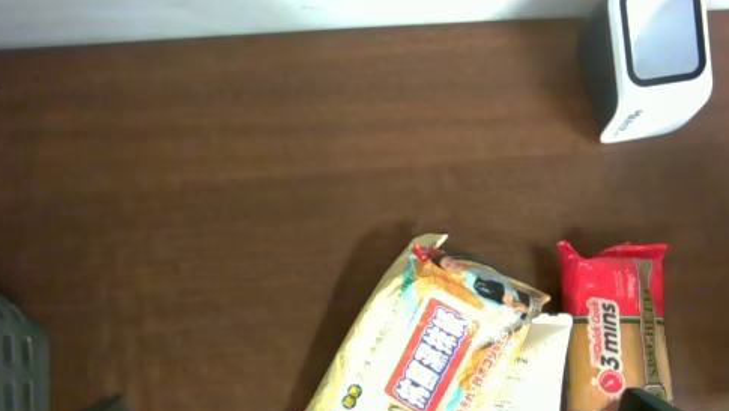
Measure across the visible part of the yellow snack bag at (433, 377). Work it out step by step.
True size ~ 11.9 cm
Opposite edges: (347, 336), (490, 404)
Size in pixels = sqrt((490 - 347)**2 + (404 - 336)**2) = 158 px
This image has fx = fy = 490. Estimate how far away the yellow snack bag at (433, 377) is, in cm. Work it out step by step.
Distance from the camera = focal length * true size / size in pixels = 490 * 11.9 / 158 = 36.9 cm
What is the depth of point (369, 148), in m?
0.456
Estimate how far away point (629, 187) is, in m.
0.461
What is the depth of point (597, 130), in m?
0.471
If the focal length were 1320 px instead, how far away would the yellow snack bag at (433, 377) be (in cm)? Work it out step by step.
Distance from the camera = focal length * true size / size in pixels = 1320 * 11.9 / 158 = 99.4 cm
